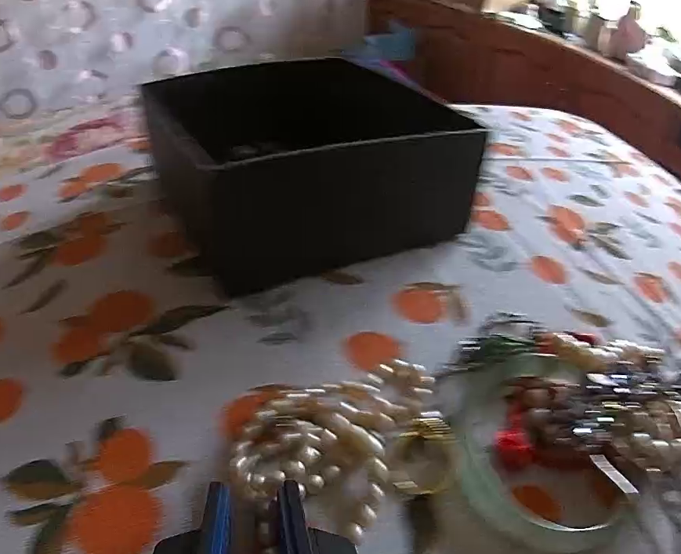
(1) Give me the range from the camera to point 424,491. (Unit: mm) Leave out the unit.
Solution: 127
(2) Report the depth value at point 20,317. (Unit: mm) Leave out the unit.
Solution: 168
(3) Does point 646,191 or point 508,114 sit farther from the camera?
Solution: point 508,114
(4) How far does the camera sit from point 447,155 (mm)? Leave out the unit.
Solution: 194
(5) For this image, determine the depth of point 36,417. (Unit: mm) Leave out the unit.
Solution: 132
